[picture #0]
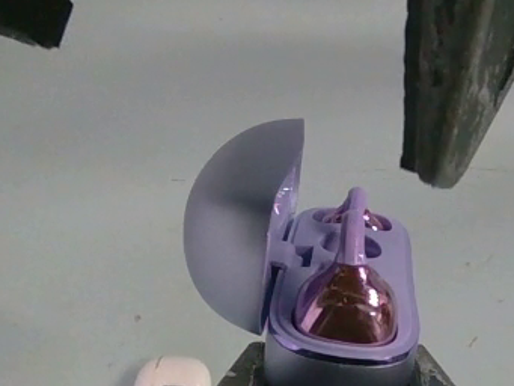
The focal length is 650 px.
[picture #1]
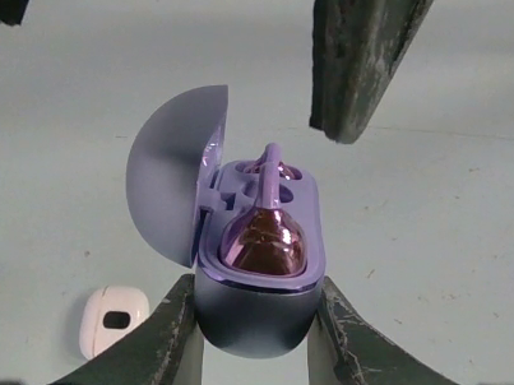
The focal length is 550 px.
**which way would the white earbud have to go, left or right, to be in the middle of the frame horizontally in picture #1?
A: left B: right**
B

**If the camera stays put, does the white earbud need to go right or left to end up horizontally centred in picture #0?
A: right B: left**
A

